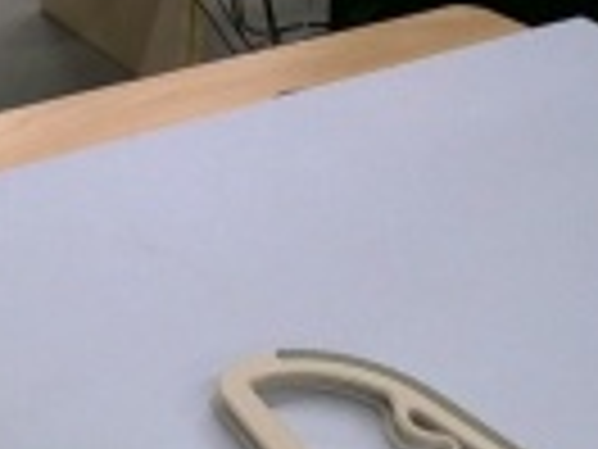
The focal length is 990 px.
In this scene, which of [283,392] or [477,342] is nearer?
[283,392]

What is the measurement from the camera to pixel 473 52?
687 millimetres

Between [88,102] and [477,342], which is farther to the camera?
[88,102]

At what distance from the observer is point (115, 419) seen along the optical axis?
0.350 metres

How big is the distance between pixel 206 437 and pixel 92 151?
0.212m

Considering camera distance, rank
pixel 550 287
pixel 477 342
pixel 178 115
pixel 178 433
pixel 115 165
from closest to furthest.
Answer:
pixel 178 433 < pixel 477 342 < pixel 550 287 < pixel 115 165 < pixel 178 115

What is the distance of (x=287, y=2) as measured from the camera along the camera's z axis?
2.066 meters

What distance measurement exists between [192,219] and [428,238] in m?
0.113

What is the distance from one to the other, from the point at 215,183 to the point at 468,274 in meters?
0.133

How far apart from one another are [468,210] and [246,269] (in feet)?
0.425

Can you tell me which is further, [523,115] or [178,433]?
[523,115]

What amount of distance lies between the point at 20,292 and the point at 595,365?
238 mm

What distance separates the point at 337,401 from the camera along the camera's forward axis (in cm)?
37.4

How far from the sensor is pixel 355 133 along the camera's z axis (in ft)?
1.850

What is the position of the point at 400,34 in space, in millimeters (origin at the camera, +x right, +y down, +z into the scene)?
(73, -140, 745)

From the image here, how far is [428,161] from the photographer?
1.791ft

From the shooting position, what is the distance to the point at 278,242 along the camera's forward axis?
18.11 inches

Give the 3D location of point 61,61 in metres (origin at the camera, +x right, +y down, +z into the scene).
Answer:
(-0.495, -0.338, 2.002)

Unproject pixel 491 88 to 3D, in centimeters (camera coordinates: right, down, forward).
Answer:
(11.8, -8.5, 63.6)

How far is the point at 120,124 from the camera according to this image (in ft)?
1.886

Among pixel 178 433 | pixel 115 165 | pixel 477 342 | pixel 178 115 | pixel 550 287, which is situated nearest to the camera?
pixel 178 433

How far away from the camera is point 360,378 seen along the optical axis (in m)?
0.375

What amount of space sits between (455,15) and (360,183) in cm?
31.9
